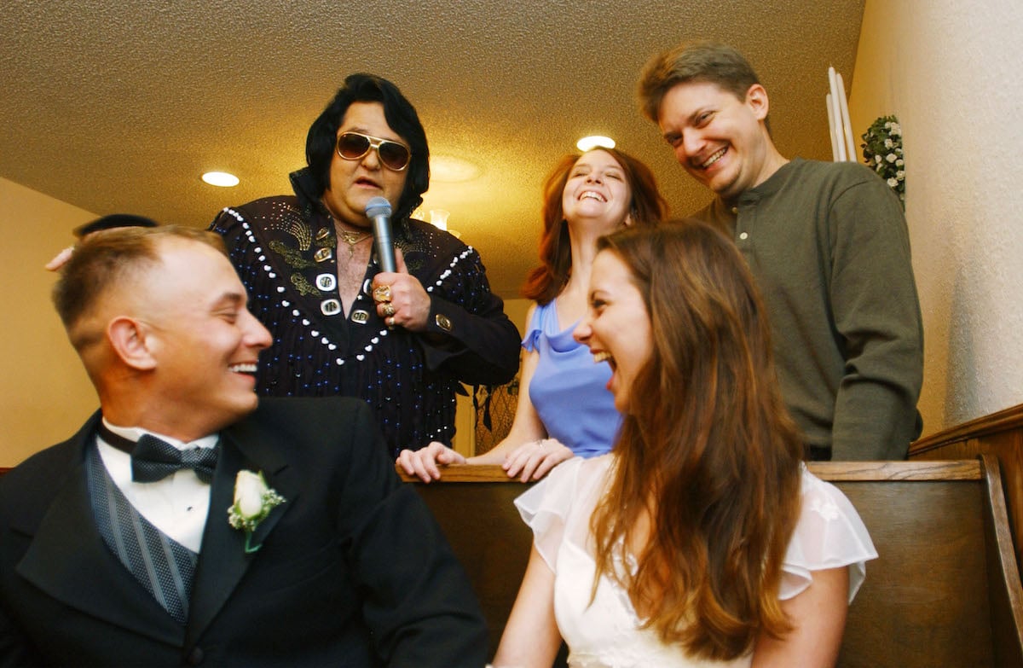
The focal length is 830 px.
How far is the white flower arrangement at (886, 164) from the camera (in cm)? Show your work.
Edge pixels: (893, 114), (904, 206)
Real size: about 29.6 cm
Size in the image = sqrt((904 - 893)^2 + (206 - 114)^2) = 93 px
Depth = focal length * real size / size in the image = 830 * 29.6 / 93 = 264.2 cm
